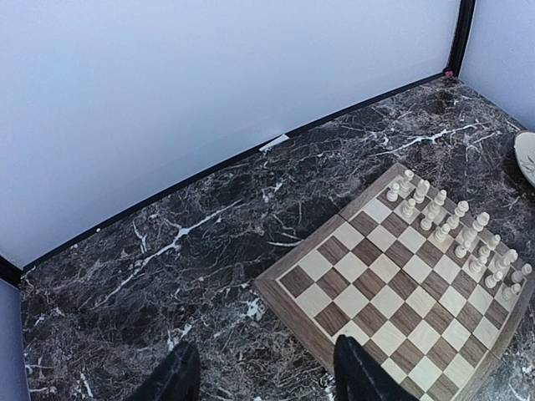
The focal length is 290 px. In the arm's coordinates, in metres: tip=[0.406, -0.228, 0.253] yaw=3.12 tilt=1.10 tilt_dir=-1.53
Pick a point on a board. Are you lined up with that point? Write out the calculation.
Board: pixel (372, 279)
Spot straight below the gripper: (292, 382)
Offset right in the picture: about 0.101 m
Offset up in the picture: about 0.107 m
Picture right, in the arm's axes = (cos(yaw), sin(yaw)) = (cos(3.12), sin(3.12)) = (-1.000, 0.022)
Picture up, in the arm's axes = (-sin(yaw), cos(yaw)) = (-0.022, -1.000)
Move = offset right * picture right + offset up * picture up = 0.101 * (-1.000, 0.022) + 0.107 * (-0.022, -1.000) = (-0.103, -0.105) m
Target = tip + move = (0.406, -0.228) + (-0.103, -0.105) = (0.303, -0.333) m
Length of the move = sqrt((-0.103)^2 + (-0.105)^2) = 0.147 m
Lined up (within 0.02 m)? 0.147 >= 0.02, so no
